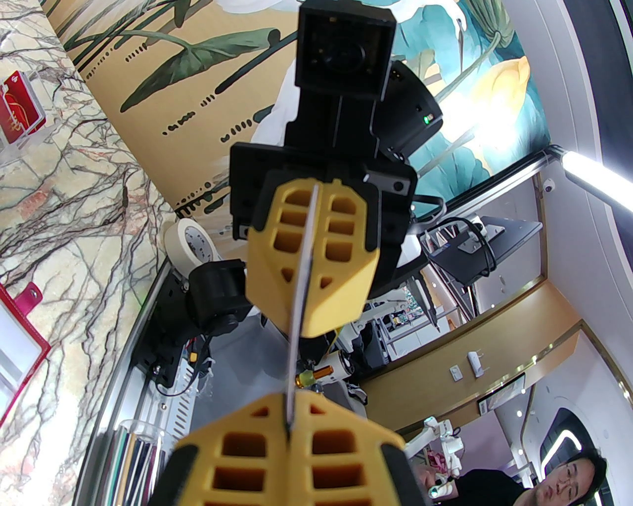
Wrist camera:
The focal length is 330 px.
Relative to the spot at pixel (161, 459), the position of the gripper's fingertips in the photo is higher.
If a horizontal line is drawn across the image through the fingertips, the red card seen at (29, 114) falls above it.
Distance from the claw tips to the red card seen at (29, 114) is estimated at 0.402 m.
